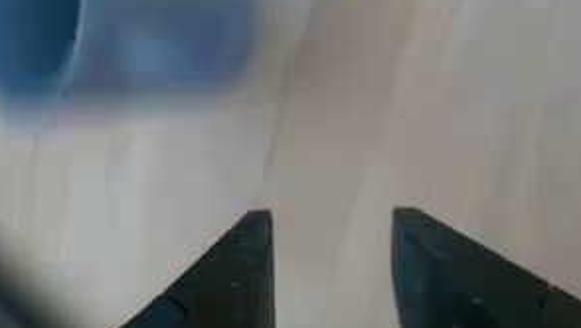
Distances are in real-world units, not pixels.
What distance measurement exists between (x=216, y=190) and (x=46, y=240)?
0.158 meters

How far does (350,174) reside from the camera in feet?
0.858

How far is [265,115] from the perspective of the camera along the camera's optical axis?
0.936 feet

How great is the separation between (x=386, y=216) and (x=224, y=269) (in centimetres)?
17.6

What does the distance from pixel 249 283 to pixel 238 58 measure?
0.217 metres

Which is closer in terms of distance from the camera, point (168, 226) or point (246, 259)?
point (246, 259)

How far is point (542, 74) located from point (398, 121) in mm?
56

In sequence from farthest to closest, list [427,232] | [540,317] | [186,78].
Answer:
1. [186,78]
2. [427,232]
3. [540,317]

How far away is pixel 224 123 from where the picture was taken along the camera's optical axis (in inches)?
11.87

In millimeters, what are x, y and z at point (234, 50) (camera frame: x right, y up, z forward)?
(-25, 50, 279)

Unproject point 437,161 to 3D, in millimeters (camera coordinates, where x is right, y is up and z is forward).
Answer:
(54, 1, 238)

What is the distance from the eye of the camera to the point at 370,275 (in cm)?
26.0

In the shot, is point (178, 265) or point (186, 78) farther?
point (178, 265)

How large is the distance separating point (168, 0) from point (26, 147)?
8.88 inches

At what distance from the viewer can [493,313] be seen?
71 millimetres

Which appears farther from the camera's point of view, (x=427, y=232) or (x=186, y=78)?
(x=186, y=78)

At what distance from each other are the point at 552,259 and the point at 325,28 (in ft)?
0.401

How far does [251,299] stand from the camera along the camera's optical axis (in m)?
0.075

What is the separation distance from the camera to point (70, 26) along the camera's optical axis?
27.2cm

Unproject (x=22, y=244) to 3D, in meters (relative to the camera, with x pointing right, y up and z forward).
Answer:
(-0.179, -0.053, 0.425)

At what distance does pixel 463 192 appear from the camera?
0.232 m

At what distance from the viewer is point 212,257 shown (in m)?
0.087

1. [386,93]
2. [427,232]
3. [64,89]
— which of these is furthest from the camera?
[386,93]
